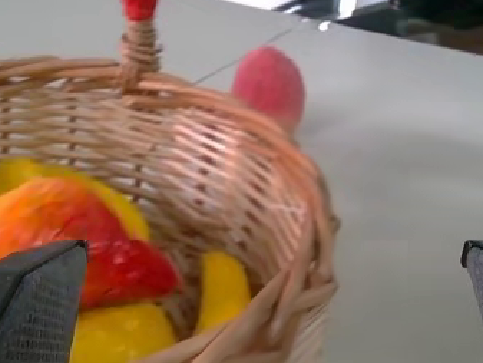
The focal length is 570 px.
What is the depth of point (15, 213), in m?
0.194
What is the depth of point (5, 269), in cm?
8.0
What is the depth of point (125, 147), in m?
0.277
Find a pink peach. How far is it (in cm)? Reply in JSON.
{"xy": [268, 83], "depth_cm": 41.7}
